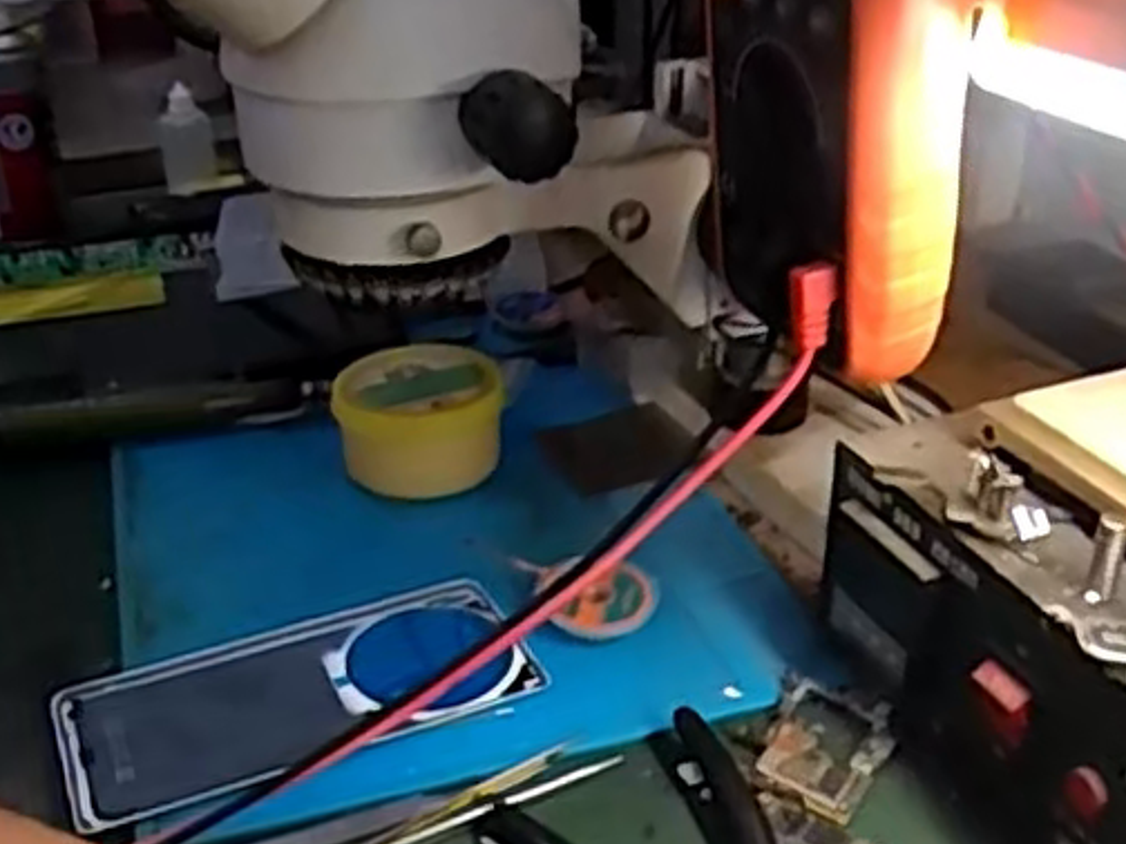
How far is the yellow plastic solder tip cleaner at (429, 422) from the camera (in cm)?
60.1
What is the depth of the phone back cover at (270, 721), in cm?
46.5
